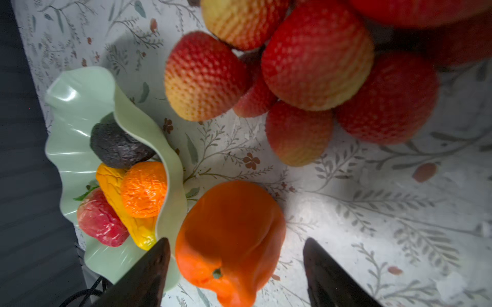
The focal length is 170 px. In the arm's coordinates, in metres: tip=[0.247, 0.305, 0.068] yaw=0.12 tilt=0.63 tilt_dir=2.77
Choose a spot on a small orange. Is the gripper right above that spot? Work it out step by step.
Small orange: pixel (144, 184)
Where the gripper would land: (241, 241)
Gap right in the image ≈ -0.104 m
Gap up in the image ≈ 0.009 m
Image right, in the arm's axes = (cos(yaw), sin(yaw)) = (cos(0.12), sin(0.12)) = (0.993, 0.120)
Image up, in the arm's axes = (-sin(yaw), cos(yaw)) = (-0.120, 0.993)
Move = gap right * image right + gap up * image up = -0.104 * (0.993, 0.120) + 0.009 * (-0.120, 0.993) = (-0.104, -0.004) m
New position = tip + move = (0.247, 0.305) + (-0.104, -0.004) = (0.143, 0.301) m
Length of the move = sqrt((-0.104)^2 + (-0.004)^2) = 0.104 m
Lined up (within 0.02 m)? 0.104 >= 0.02, so no
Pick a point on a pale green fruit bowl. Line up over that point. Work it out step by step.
Pale green fruit bowl: pixel (81, 105)
Where the gripper would land: (241, 241)
Gap right in the image ≈ -0.196 m
Gap up in the image ≈ 0.078 m
Image right, in the arm's axes = (cos(yaw), sin(yaw)) = (cos(0.12), sin(0.12)) = (0.993, 0.120)
Image up, in the arm's axes = (-sin(yaw), cos(yaw)) = (-0.120, 0.993)
Move = gap right * image right + gap up * image up = -0.196 * (0.993, 0.120) + 0.078 * (-0.120, 0.993) = (-0.204, 0.054) m
New position = tip + move = (0.247, 0.305) + (-0.204, 0.054) = (0.043, 0.359) m
Length of the move = sqrt((-0.204)^2 + 0.054^2) = 0.211 m
Lined up to begin with (within 0.02 m)? 0.211 >= 0.02, so no
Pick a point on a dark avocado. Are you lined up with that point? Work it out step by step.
Dark avocado: pixel (120, 151)
Where the gripper would land: (241, 241)
Gap right in the image ≈ -0.130 m
Gap up in the image ≈ 0.036 m
Image right, in the arm's axes = (cos(yaw), sin(yaw)) = (cos(0.12), sin(0.12)) = (0.993, 0.120)
Image up, in the arm's axes = (-sin(yaw), cos(yaw)) = (-0.120, 0.993)
Move = gap right * image right + gap up * image up = -0.130 * (0.993, 0.120) + 0.036 * (-0.120, 0.993) = (-0.133, 0.020) m
New position = tip + move = (0.247, 0.305) + (-0.133, 0.020) = (0.114, 0.325) m
Length of the move = sqrt((-0.133)^2 + 0.020^2) = 0.134 m
Lined up (within 0.02 m)? 0.134 >= 0.02, so no
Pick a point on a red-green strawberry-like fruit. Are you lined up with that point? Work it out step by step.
Red-green strawberry-like fruit: pixel (390, 109)
Where the gripper would land: (241, 241)
Gap right in the image ≈ 0.059 m
Gap up in the image ≈ 0.069 m
Image right, in the arm's axes = (cos(yaw), sin(yaw)) = (cos(0.12), sin(0.12)) = (0.993, 0.120)
Image up, in the arm's axes = (-sin(yaw), cos(yaw)) = (-0.120, 0.993)
Move = gap right * image right + gap up * image up = 0.059 * (0.993, 0.120) + 0.069 * (-0.120, 0.993) = (0.050, 0.076) m
New position = tip + move = (0.247, 0.305) + (0.050, 0.076) = (0.297, 0.381) m
Length of the move = sqrt(0.050^2 + 0.076^2) = 0.091 m
Lined up (within 0.02 m)? 0.091 >= 0.02, so no
